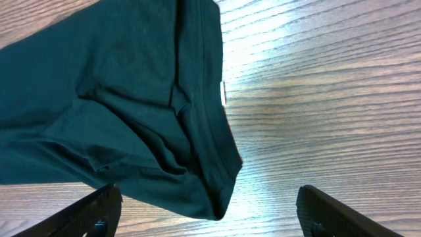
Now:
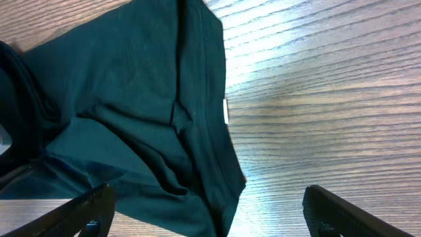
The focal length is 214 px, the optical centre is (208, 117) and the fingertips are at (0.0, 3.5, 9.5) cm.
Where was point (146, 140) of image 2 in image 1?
[146, 122]
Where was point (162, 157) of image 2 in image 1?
[162, 139]
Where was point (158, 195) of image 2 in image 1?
[157, 176]
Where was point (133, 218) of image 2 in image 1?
[133, 198]
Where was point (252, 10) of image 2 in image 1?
out of view
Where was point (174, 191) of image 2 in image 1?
[173, 172]
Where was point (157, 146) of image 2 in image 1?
[157, 128]
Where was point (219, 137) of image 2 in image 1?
[216, 119]
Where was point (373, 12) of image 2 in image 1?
out of view
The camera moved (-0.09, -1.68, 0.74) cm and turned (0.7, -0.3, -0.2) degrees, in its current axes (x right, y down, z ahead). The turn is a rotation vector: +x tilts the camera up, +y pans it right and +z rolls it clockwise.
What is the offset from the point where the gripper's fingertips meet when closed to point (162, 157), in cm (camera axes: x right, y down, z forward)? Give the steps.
In image 1: (162, 139)
Lens distortion: small
Corrected for the turn = (162, 139) rotated by (-0.7, 0.3, 0.2) degrees = (163, 141)
Shift in y = 141 − 157 = -16 px
Pixels from centre = 141 − 117 = 24 px
Depth = (focal length × move down − pixels from centre × move ahead) / shift = (214 × (-1.68) − 24 × 0.74) / (-16) = (-359.52 − 17.76) / (-16) = -377.28 / (-16) = 23.6 cm
Right of the camera = (x − centre x) × depth / focal length = (162 − 208) × 23.6 / 214 = -5.1 cm
Down from the camera = (y − centre y) × depth / focal length = (157 − 117) × 23.6 / 214 = 4.4 cm
From the fingertips = (right, down, depth) − fingertips = (-5.1, 4.4, 23.6) − (0.0, 3.5, 9.5) = (-5.1, 0.9, 14.1) cm
Would closing now pinch that exact spot? no
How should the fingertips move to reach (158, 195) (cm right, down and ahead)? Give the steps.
In image 1: (157, 176)
Lens distortion: small
Corrected for the turn = (157, 176) rotated by (-0.7, 0.3, 0.2) degrees = (158, 179)
Shift in y = 179 − 195 = -16 px
Pixels from centre = 179 − 117 = 62 px
Depth = (focal length × move down − pixels from centre × move ahead) / shift = (214 × (-1.68) − 62 × 0.74) / (-16) = (-359.52 − 45.88) / (-16) = -405.4 / (-16) = 25.3 cm
Right of the camera = (x − centre x) × depth / focal length = (158 − 208) × 25.3 / 214 = -5.9 cm
Down from the camera = (y − centre y) × depth / focal length = (195 − 117) × 25.3 / 214 = 9.2 cm
From the fingertips = (right, down, depth) − fingertips = (-5.9, 9.2, 25.3) − (0.0, 3.5, 9.5) = (-5.9, 5.7, 15.8) cm
Would closing now pinch that exact spot? no
